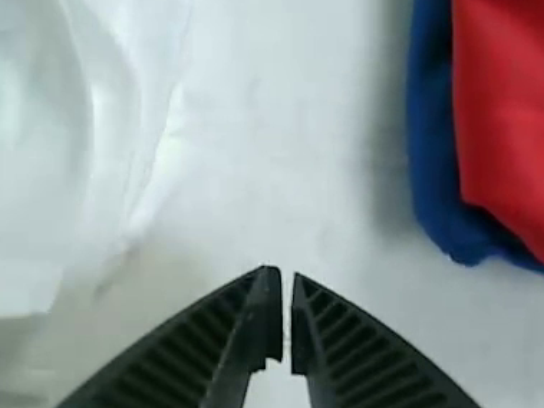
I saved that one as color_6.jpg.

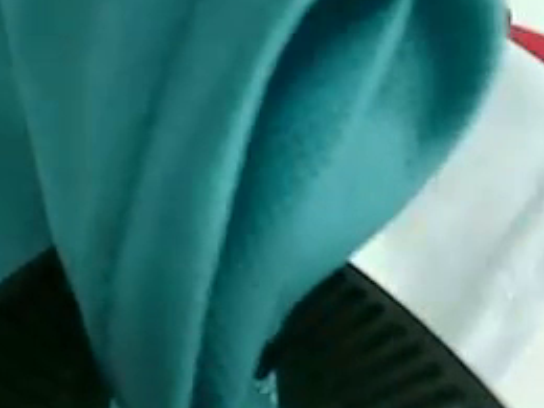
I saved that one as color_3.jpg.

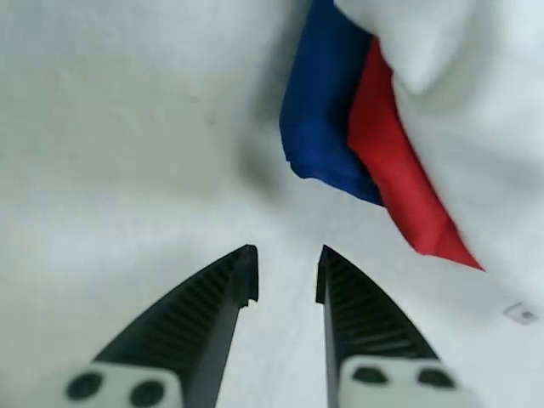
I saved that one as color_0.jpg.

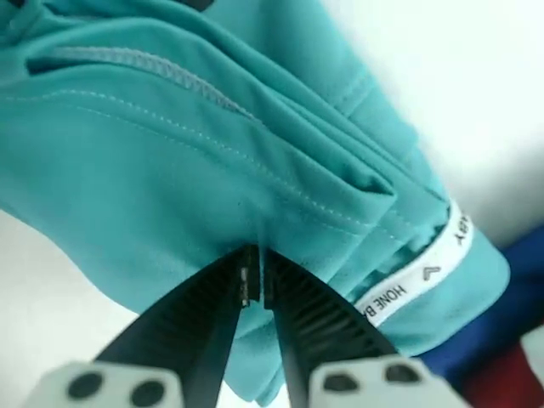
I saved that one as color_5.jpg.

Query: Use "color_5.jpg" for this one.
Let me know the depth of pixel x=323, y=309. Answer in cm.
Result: 10
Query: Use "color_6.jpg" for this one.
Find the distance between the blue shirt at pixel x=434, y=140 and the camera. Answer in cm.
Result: 16
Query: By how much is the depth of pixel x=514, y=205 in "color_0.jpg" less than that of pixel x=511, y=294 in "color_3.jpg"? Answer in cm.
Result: 14
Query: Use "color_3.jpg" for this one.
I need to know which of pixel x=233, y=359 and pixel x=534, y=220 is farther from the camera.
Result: pixel x=534, y=220
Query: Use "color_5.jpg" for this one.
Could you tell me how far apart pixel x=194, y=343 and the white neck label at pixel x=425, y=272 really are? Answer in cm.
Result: 8
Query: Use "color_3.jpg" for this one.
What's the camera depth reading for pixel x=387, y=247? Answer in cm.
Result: 22
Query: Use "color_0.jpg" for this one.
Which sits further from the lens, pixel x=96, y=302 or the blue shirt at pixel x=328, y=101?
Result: pixel x=96, y=302
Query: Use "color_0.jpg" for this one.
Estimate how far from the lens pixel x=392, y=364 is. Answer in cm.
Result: 8
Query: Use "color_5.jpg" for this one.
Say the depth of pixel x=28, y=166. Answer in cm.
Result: 12
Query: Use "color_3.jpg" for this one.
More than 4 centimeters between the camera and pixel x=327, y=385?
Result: Yes
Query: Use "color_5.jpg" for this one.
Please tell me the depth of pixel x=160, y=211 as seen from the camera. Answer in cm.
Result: 13
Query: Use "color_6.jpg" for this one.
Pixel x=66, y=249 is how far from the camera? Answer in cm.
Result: 17
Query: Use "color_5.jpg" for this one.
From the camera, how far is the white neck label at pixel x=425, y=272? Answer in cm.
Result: 12
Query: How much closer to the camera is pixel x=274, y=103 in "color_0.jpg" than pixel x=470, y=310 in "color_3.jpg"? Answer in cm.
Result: 9
